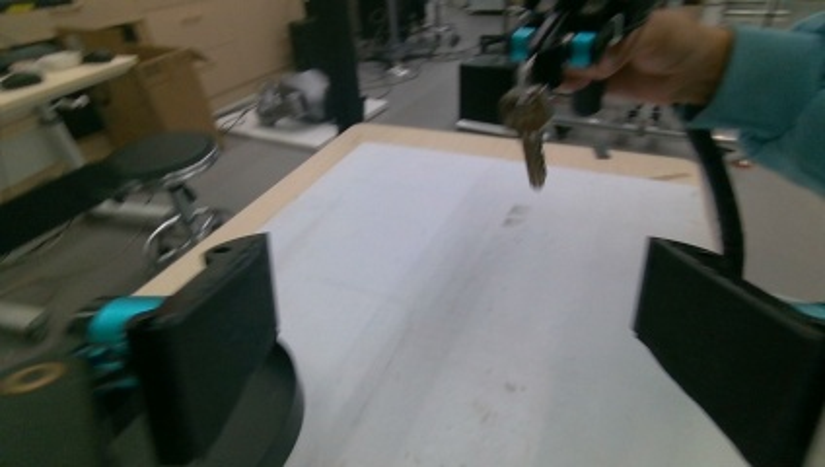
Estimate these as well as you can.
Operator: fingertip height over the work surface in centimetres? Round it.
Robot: About 23 centimeters.
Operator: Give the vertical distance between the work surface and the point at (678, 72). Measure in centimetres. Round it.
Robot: About 21 centimeters.
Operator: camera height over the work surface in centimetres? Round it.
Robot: About 30 centimeters.
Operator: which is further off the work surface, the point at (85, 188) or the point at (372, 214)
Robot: The point at (85, 188).
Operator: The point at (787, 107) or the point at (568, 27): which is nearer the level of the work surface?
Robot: The point at (787, 107).
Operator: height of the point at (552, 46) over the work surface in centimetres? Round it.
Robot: About 24 centimeters.
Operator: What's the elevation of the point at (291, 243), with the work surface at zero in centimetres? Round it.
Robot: About 0 centimeters.
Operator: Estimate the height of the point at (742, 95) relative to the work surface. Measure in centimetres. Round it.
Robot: About 20 centimeters.
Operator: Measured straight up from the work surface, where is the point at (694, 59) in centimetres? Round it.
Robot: About 22 centimeters.
